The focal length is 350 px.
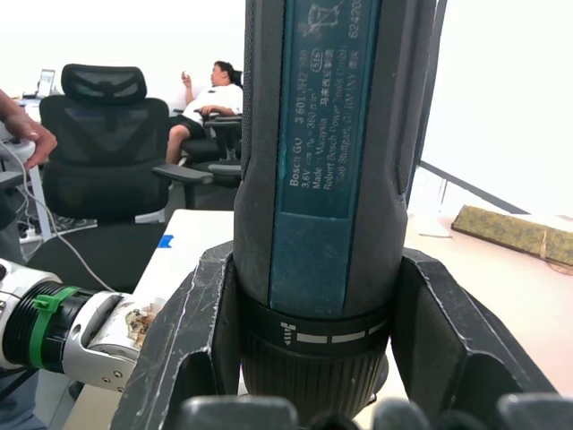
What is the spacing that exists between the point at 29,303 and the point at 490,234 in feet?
2.042

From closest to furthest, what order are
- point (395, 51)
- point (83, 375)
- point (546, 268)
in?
point (395, 51) → point (83, 375) → point (546, 268)

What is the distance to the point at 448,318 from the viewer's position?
60 millimetres

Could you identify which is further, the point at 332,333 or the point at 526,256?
the point at 526,256

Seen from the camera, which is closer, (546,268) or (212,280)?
(212,280)

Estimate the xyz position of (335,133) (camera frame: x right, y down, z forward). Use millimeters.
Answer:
(8, -14, 61)

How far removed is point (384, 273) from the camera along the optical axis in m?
0.071

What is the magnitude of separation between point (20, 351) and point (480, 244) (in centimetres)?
60.7

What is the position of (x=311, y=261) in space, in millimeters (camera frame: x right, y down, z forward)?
(5, 9, 66)

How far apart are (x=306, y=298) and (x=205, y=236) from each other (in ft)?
1.638

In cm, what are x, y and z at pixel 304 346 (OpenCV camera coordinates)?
(0.4, 2.7, 7.2)

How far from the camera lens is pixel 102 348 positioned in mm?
209

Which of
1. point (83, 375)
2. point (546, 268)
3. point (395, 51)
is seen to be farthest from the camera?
point (546, 268)

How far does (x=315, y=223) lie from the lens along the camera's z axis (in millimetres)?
64

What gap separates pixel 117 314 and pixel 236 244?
0.192m

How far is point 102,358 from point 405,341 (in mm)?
198

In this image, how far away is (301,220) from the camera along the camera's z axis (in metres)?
0.065

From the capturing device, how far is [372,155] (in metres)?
0.062

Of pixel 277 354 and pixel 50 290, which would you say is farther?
pixel 50 290

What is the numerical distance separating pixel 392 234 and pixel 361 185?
0.042 ft

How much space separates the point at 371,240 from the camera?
66mm

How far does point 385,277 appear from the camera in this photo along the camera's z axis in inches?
2.81

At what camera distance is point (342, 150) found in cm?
6.1
